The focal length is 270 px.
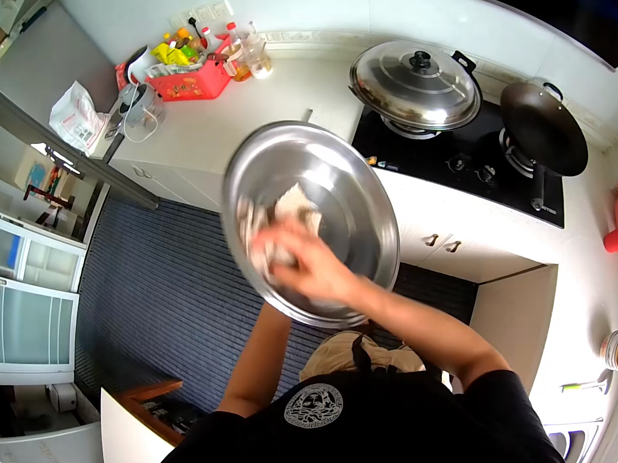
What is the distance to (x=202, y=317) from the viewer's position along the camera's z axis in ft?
5.030

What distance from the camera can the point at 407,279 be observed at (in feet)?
4.640

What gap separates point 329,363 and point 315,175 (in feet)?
1.151

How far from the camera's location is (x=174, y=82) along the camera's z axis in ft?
2.926

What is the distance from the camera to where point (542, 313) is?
21.66 inches

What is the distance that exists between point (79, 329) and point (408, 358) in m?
2.622

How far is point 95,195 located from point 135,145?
1528 mm

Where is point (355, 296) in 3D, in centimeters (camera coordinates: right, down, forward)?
(5.6, 8.0, 32.3)

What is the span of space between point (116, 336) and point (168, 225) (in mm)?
958

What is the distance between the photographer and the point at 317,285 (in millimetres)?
315

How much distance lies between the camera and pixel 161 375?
4.765ft

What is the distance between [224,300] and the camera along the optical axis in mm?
1543

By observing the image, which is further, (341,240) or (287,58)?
(287,58)

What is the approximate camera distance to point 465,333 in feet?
0.954

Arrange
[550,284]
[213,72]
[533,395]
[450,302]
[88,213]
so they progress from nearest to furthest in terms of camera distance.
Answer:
[533,395], [550,284], [213,72], [450,302], [88,213]

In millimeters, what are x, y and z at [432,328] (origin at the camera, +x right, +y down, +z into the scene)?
(155, 122, 300)

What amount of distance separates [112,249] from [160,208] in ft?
2.016

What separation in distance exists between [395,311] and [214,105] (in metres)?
0.992

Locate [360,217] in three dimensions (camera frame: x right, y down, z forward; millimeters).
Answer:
(93, -25, 482)

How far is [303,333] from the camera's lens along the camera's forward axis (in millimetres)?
1406

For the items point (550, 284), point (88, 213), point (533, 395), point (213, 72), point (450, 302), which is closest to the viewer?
point (533, 395)

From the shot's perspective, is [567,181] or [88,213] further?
[88,213]

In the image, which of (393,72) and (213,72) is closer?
(393,72)
